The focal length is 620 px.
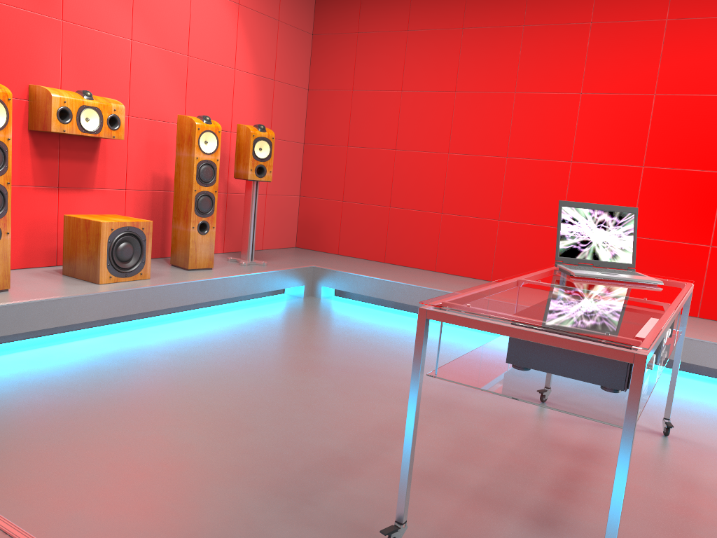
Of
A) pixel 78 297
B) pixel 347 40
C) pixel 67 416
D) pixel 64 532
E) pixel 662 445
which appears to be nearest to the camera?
pixel 64 532

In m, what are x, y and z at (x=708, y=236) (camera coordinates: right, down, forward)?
(2.38, -0.22, 4.22)

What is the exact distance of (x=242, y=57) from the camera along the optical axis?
5.06m

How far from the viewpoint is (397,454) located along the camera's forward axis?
2.28 meters

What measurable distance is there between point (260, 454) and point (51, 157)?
103 inches

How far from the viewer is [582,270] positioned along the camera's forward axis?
8.18ft

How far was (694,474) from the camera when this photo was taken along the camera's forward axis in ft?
7.74

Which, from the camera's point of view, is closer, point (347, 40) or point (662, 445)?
point (662, 445)

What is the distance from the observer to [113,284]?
359 cm

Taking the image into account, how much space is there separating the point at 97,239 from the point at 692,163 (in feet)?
12.7

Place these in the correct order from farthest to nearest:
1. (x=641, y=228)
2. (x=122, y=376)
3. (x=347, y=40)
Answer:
1. (x=347, y=40)
2. (x=641, y=228)
3. (x=122, y=376)

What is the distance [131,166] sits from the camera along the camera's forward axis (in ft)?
14.2

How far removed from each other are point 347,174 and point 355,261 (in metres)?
0.84

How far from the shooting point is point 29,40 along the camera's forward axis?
3585 millimetres

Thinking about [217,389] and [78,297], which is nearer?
[217,389]

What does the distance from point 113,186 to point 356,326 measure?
1.90 meters

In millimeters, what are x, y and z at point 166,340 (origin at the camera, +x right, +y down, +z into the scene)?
(-1060, 397, 3435)

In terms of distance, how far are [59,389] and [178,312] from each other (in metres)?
1.51

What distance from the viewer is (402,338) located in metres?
3.97

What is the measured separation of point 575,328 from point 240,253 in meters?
4.11

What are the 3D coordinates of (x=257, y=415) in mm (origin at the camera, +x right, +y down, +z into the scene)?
(-411, 596, 2521)

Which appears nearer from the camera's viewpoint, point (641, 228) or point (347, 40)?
point (641, 228)

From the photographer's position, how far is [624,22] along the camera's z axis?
439cm
